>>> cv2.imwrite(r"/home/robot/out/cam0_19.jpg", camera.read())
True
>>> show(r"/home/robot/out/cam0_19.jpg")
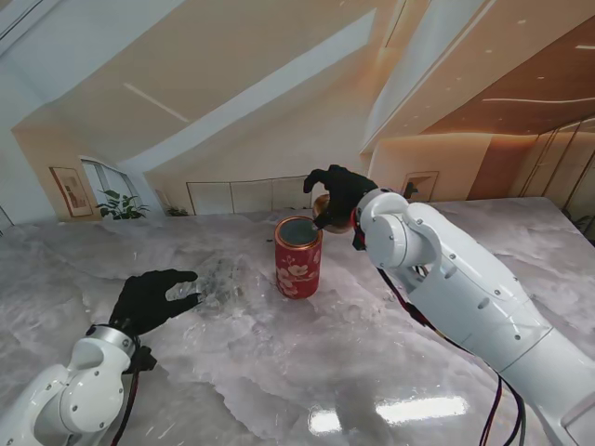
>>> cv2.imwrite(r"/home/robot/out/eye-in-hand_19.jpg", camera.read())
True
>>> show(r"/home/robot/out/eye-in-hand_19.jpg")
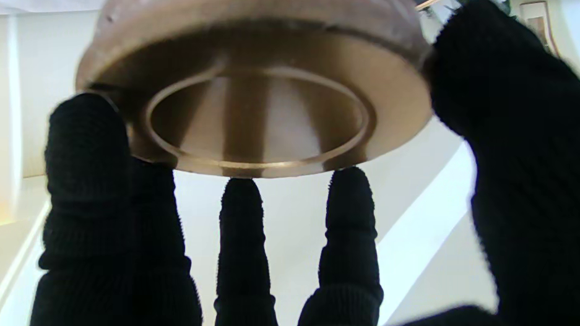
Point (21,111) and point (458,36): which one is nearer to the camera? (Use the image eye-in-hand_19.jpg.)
point (458,36)

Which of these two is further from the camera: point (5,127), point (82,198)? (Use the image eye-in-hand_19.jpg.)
point (5,127)

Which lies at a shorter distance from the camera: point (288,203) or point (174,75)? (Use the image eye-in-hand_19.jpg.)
point (174,75)

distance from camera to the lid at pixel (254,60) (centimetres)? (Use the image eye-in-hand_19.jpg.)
6.5 cm

